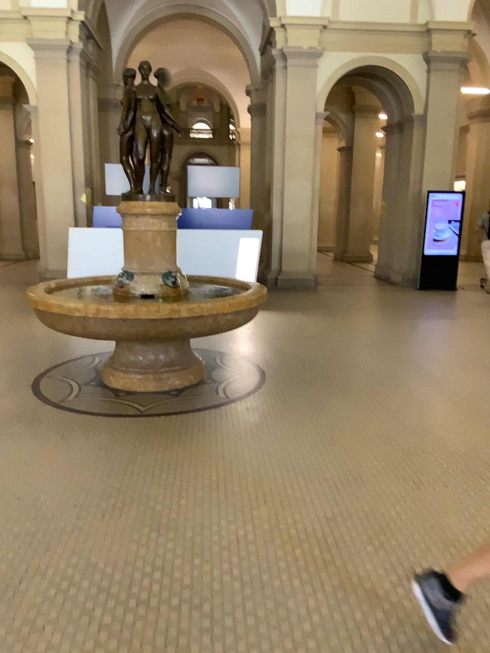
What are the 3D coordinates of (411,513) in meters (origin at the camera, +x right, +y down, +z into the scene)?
(0.80, 0.92, 2.66)

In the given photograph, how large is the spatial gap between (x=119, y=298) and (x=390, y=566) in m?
2.95

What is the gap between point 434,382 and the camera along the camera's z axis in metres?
4.66

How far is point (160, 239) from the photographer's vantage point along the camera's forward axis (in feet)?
14.5

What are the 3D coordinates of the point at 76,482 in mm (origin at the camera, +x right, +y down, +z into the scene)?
(-909, 845, 2918)

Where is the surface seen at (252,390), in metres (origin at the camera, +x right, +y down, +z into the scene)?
(0.05, 0.53, 4.42)

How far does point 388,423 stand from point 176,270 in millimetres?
2133

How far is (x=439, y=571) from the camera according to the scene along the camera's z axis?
7.20ft

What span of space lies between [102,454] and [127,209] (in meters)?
1.98

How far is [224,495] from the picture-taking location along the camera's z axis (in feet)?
9.20

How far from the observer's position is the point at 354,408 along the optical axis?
406cm

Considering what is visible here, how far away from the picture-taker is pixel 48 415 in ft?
12.6

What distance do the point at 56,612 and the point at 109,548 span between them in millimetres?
394

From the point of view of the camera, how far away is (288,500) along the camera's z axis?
2.77m

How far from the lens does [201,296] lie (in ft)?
14.6

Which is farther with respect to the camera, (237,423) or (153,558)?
(237,423)

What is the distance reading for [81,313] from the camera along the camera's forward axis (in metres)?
3.91

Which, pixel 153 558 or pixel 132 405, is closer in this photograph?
pixel 153 558

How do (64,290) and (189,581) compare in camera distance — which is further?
(64,290)

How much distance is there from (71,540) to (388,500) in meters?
1.54

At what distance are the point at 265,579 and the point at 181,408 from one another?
1.96 m

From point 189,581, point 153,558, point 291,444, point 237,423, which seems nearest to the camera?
point 189,581

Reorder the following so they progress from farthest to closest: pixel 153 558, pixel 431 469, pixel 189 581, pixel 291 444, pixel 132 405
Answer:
pixel 132 405, pixel 291 444, pixel 431 469, pixel 153 558, pixel 189 581
